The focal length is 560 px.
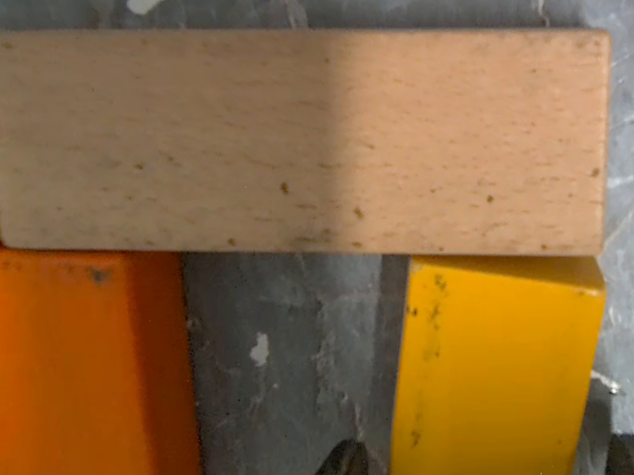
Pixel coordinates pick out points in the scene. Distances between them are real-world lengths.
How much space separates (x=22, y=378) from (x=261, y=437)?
39mm

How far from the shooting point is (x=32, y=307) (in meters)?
0.105

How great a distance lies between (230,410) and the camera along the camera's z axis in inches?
4.67

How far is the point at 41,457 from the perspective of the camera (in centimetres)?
11.4

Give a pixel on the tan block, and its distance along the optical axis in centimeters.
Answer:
[295, 137], 8.3 centimeters

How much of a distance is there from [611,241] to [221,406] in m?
0.078

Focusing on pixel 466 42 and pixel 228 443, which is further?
pixel 228 443

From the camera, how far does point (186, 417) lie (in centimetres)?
11.7

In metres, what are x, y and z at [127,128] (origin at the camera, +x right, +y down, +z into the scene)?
(-0.025, -0.015, 0.090)

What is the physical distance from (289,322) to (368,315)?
0.015 metres

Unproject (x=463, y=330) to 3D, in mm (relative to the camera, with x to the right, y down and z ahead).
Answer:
(21, 13, 80)

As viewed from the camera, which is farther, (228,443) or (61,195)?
(228,443)

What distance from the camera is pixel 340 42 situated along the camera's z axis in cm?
7.6

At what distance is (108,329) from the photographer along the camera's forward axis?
102mm

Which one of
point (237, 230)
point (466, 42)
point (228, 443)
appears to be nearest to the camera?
point (466, 42)

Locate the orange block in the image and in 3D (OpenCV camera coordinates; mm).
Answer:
[78, 421], at (-35, 27, 110)

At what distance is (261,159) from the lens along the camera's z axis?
85mm

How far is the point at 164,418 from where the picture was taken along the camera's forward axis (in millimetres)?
111

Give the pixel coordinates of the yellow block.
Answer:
[494, 345]

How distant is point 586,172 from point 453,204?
19 mm
